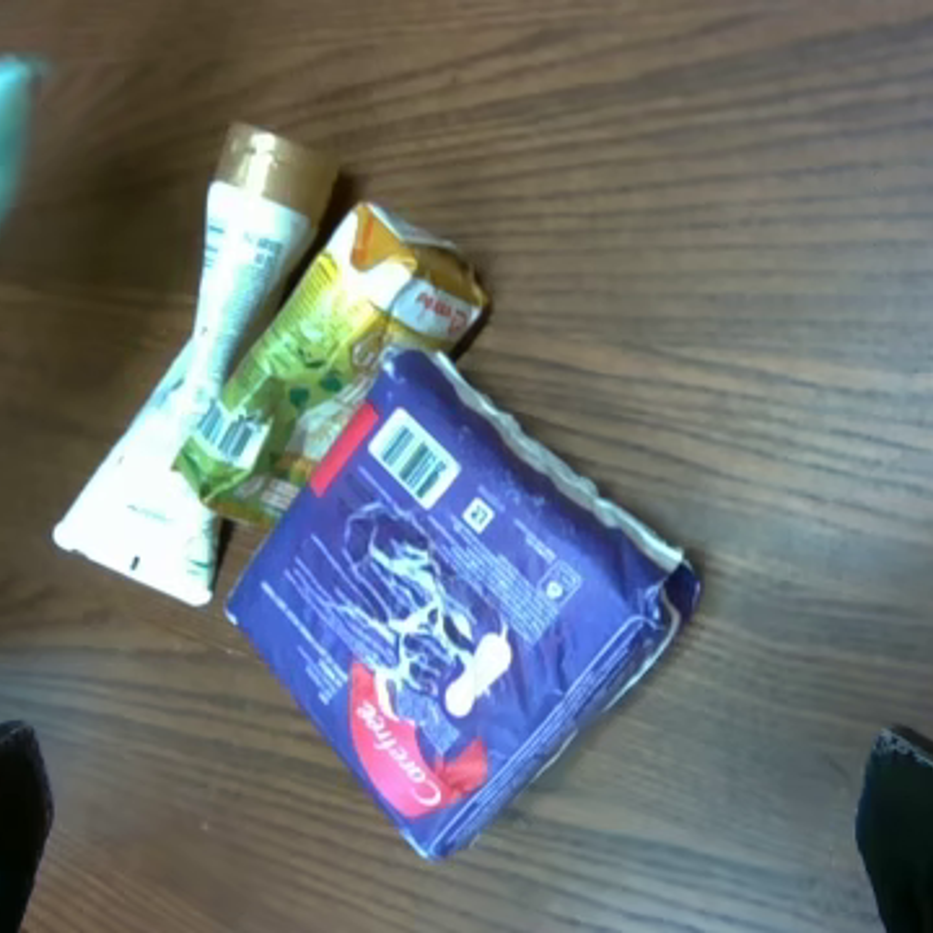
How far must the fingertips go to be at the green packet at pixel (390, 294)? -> 0.225 m
